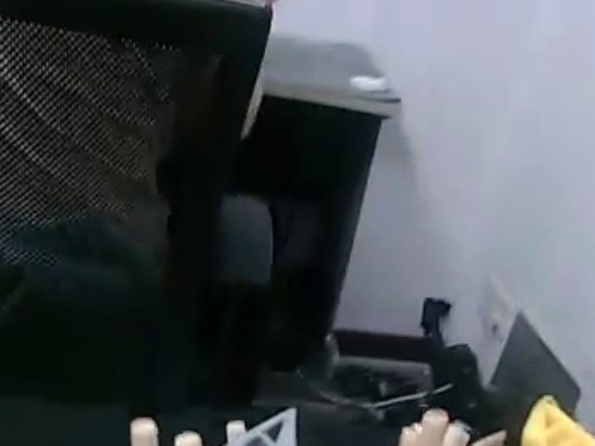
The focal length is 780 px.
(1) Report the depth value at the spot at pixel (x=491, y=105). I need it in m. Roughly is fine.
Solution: 1.39 m
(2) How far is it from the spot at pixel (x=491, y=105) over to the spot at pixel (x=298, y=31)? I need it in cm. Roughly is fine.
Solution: 36 cm
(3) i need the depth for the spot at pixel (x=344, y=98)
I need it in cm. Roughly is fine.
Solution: 119 cm
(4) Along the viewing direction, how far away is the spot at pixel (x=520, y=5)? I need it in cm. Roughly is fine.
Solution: 133 cm
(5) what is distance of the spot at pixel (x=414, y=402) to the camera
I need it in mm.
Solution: 1236 mm
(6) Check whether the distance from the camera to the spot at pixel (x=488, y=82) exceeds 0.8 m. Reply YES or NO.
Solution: YES
